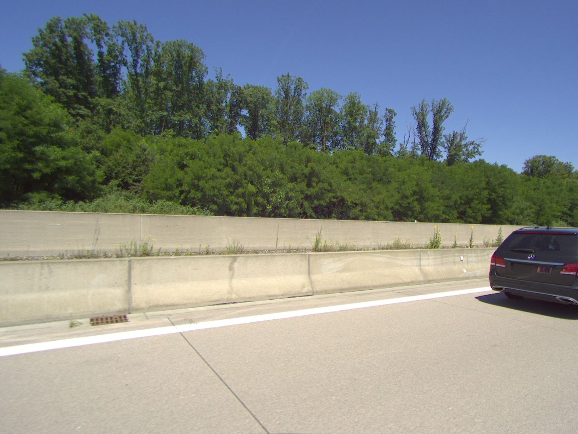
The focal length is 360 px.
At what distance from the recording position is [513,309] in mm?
4735

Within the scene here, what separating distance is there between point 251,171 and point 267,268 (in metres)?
25.5

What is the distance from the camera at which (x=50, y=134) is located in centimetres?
2719

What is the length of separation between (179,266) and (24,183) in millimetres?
32087

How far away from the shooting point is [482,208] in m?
50.2

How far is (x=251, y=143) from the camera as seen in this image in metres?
33.5

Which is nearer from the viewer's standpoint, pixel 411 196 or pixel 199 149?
pixel 199 149

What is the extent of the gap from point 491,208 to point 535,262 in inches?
2124

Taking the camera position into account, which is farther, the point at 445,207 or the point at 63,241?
the point at 445,207

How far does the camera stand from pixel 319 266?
775cm

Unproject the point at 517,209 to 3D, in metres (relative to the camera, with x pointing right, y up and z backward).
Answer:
(38.53, 1.26, -60.05)

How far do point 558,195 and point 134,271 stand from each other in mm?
85588

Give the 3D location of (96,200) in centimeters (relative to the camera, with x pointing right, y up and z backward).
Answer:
(-1507, 120, -2778)

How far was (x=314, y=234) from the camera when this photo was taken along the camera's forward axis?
10.4 metres

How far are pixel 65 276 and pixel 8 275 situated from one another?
2.23ft

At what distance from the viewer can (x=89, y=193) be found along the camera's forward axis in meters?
32.2

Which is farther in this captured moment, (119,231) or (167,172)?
(167,172)

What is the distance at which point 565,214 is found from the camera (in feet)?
238

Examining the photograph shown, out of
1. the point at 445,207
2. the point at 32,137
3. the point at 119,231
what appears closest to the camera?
the point at 119,231

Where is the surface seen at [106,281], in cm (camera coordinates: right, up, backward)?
(-289, -98, -563)

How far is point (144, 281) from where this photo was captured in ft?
19.4

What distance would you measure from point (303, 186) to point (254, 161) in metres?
6.19

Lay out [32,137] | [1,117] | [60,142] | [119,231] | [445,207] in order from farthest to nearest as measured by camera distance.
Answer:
[445,207]
[60,142]
[32,137]
[1,117]
[119,231]
